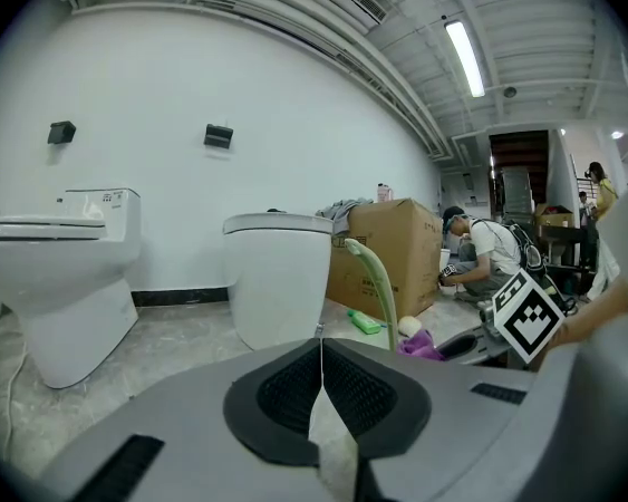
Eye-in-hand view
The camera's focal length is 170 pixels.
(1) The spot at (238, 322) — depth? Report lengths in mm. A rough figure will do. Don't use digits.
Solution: five hundred ninety-three millimetres
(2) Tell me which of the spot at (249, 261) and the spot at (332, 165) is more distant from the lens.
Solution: the spot at (332, 165)
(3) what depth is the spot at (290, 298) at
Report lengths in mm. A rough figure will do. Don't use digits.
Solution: four hundred eighty-two millimetres
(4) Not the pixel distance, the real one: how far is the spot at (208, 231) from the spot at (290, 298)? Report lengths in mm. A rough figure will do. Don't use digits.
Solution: seven hundred ninety-four millimetres
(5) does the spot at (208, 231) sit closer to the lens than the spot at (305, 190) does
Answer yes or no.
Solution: yes
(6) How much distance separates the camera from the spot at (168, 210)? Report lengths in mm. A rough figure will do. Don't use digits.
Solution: eight hundred nine millimetres
